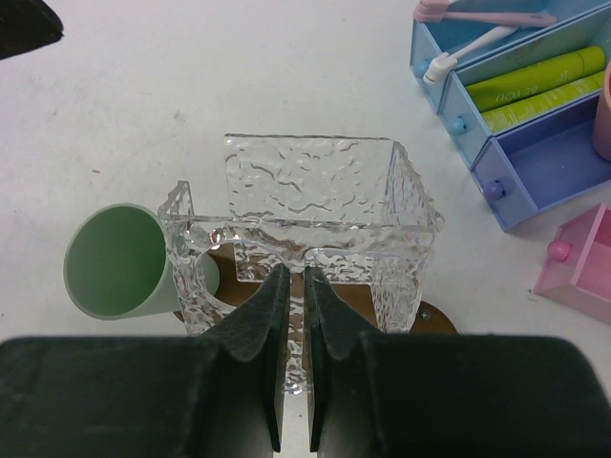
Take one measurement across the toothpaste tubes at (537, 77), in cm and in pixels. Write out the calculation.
True size ≈ 2.8 cm
Endpoints: (533, 65), (542, 91)
Size in the image = √((542 − 533)² + (91 − 65)²) = 28 px
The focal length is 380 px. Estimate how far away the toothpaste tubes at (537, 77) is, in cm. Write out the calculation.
Distance = focal length × true size ÷ size in the image = 380 × 2.8 ÷ 28 = 38.0 cm
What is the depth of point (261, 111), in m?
0.46
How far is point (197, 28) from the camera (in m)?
0.51
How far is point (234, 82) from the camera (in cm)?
48.0
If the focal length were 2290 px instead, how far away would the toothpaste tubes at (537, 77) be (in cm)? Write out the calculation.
Distance = focal length × true size ÷ size in the image = 2290 × 2.8 ÷ 28 = 229.0 cm
